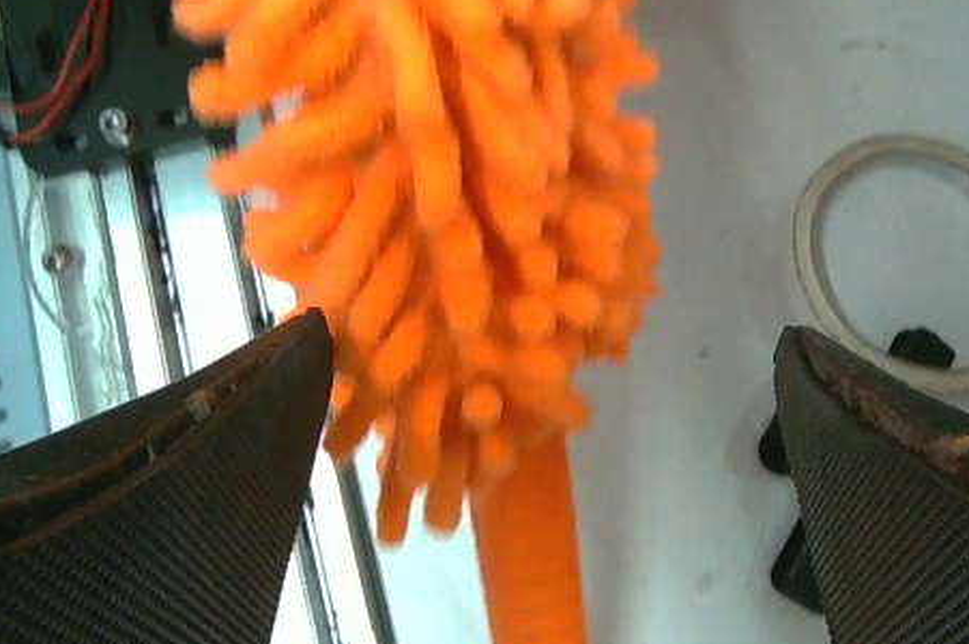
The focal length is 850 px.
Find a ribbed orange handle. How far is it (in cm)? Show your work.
Location: (525, 518)
Endpoints: (486, 598), (580, 588)
Apparent span = √((580 - 486)² + (598 - 588)²) = 95 px
Physical span ≈ 2.5 cm
Depth = focal length · physical span / apparent span = 850 · 2.5 / 95 = 22.4 cm
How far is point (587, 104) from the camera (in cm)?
15.8
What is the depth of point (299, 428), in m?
0.129
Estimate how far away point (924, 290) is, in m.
0.301
